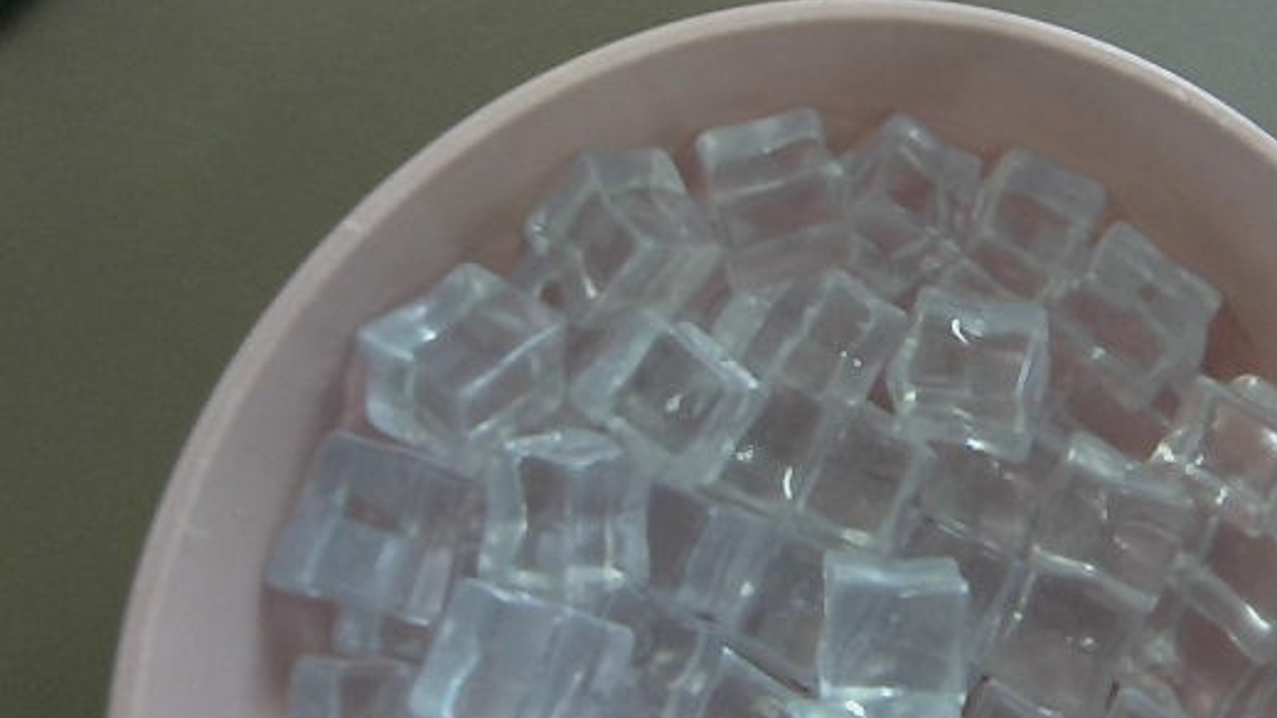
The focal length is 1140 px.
[request] To centre the ice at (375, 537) in view, should the wrist camera pan right or left?
[reply] left
[request] Would the ice appear on the right or left if this photo were shown unmirrored?
[reply] left
